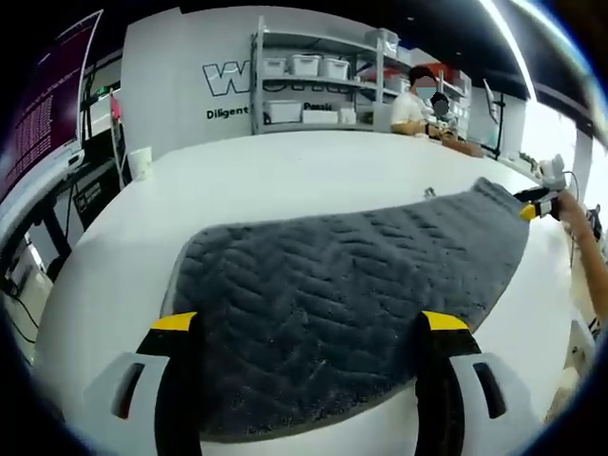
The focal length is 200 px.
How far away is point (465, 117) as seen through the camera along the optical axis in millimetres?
2985

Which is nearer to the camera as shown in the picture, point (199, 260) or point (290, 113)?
point (199, 260)

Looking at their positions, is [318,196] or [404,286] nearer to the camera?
[404,286]

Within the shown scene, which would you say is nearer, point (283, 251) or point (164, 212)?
point (283, 251)

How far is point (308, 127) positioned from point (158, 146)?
6.167ft

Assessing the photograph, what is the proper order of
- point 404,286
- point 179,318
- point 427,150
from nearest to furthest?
point 179,318 < point 404,286 < point 427,150

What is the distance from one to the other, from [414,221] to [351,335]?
0.390 feet

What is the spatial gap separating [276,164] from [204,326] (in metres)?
0.377

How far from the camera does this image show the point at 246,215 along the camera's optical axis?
23.6cm

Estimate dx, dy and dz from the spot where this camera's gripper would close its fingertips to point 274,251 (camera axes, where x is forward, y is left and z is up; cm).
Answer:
(0.4, 1.9, 3.6)

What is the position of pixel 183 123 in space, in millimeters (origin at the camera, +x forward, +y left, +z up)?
(1862, 1513, 1277)

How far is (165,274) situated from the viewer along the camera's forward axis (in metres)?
0.149

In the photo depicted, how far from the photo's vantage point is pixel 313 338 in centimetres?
8.9

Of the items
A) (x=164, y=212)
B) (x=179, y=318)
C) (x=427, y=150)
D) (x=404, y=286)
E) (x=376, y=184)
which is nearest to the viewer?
(x=179, y=318)

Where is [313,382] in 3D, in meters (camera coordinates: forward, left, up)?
(0.072, -0.002, -0.070)

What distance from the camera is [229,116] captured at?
2.118m

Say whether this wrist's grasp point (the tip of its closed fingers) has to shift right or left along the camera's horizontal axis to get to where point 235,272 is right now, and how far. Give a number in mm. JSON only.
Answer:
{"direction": "left", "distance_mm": 42}

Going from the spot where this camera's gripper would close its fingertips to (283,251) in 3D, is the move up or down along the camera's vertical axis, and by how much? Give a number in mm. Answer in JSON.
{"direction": "up", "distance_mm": 36}

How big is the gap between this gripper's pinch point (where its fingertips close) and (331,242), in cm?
4.6

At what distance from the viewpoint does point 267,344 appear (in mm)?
86

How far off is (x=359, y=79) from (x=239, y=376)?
3019mm

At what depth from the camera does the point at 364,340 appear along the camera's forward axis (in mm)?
87

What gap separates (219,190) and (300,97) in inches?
105.05

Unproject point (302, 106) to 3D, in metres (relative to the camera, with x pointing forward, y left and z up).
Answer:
(2.431, 0.079, 1.675)

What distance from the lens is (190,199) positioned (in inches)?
11.08

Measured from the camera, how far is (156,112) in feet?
5.157

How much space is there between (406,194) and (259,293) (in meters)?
0.281
